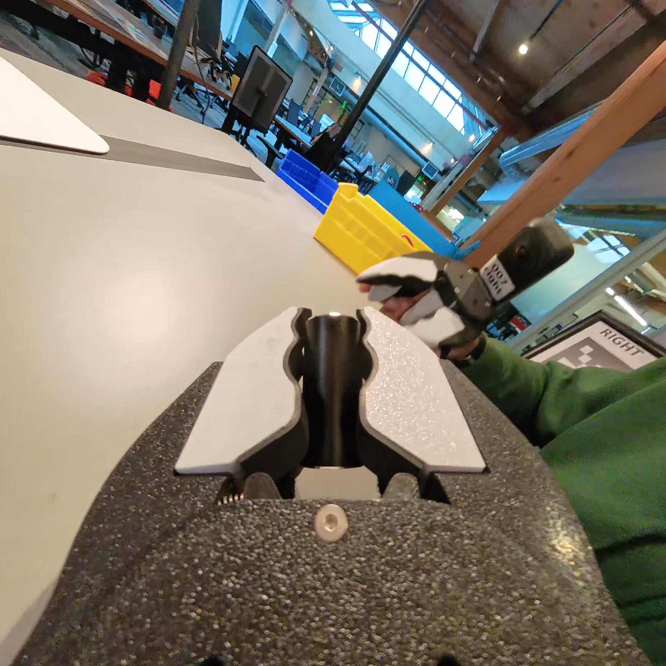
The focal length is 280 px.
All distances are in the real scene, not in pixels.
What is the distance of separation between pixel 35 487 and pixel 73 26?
206.9 cm

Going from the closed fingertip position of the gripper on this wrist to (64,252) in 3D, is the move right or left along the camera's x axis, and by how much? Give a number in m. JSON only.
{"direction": "left", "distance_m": 0.173}

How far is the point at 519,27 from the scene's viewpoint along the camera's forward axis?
374.3cm

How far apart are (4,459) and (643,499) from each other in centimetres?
38.9

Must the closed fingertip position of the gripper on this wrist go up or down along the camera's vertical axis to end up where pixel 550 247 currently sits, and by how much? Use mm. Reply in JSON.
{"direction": "up", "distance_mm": 59}

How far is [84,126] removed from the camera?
29.5 centimetres

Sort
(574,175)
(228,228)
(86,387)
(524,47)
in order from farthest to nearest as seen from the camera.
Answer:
(524,47), (574,175), (228,228), (86,387)

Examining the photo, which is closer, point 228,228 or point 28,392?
point 28,392

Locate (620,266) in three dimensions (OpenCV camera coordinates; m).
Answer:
(2.538, -0.587, 2.468)

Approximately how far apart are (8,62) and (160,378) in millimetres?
408

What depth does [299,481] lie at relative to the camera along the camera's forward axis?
0.171 meters

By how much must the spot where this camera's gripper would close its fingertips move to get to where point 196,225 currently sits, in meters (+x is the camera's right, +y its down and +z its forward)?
(-0.148, -0.107, 0.160)

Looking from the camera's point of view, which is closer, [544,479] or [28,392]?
[544,479]

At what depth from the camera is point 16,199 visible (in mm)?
186

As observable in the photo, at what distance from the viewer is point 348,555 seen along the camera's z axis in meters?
0.046

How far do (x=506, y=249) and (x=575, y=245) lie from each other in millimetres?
4321

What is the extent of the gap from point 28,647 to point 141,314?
17.5 centimetres

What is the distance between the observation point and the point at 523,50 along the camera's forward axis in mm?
3766

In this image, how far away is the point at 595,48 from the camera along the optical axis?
9.551ft

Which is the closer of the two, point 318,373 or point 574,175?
point 318,373

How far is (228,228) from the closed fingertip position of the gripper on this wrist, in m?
0.269

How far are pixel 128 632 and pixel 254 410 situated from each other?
0.043 meters

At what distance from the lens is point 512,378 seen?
38.6 centimetres

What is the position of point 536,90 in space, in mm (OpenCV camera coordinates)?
(3258, -3886, 4482)

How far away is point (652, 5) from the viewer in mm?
2259

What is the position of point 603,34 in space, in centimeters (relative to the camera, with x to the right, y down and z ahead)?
(272.0, -300.3, 281.1)

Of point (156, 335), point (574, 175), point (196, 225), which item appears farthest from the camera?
point (574, 175)
